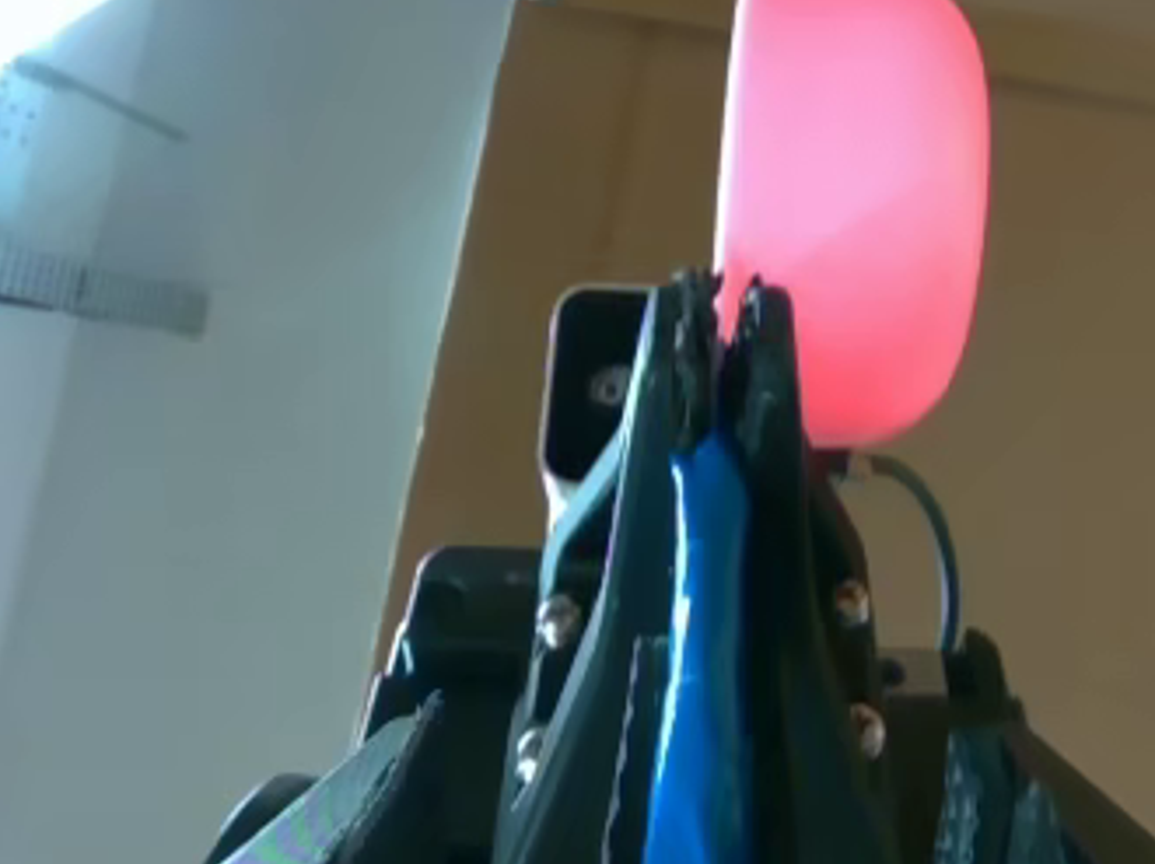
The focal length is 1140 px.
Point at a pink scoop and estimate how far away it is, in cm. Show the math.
Location: (852, 187)
Edges: (723, 186), (984, 209)
Span in the image = sqrt((984 - 723)^2 + (209 - 186)^2) = 262 px
True span: about 3.4 cm
Distance = focal length * true span / span in the image = 1140 * 3.4 / 262 = 14.8 cm
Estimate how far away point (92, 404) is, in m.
2.152
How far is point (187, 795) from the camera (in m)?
2.071
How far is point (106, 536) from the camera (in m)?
2.127
